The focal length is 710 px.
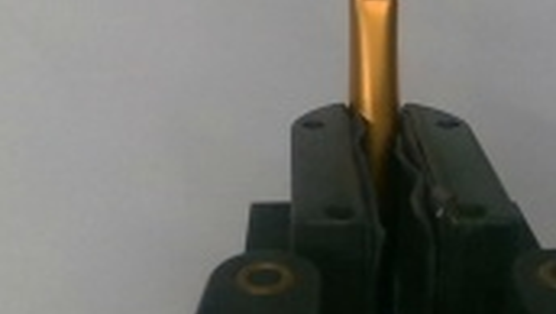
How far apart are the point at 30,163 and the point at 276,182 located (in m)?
0.06

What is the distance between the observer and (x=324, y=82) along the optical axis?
167 millimetres

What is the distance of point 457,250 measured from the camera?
0.07m

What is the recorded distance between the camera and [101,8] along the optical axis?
0.18m

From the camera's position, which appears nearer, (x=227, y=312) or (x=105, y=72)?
(x=227, y=312)

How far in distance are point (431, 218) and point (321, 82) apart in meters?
0.09

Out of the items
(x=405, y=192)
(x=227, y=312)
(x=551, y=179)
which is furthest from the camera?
(x=551, y=179)

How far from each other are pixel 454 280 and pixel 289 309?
19 mm

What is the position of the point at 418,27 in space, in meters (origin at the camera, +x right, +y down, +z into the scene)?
(0.034, -0.031, 0.167)

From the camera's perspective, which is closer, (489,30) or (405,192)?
(405,192)

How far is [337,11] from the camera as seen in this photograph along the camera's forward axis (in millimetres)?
170

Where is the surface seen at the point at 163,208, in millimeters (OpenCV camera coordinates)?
(-26, 12, 166)

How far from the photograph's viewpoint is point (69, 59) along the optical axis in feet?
0.57

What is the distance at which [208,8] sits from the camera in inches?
6.83

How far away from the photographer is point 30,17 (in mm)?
178

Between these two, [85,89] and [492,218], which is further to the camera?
[85,89]

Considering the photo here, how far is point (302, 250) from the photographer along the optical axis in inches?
2.92

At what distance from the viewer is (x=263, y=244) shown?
8.4 centimetres

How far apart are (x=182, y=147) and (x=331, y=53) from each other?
0.137 ft

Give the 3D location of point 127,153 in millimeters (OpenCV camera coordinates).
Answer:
(-35, -1, 169)

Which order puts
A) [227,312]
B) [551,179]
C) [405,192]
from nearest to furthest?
1. [227,312]
2. [405,192]
3. [551,179]

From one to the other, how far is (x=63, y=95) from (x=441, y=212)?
0.12m
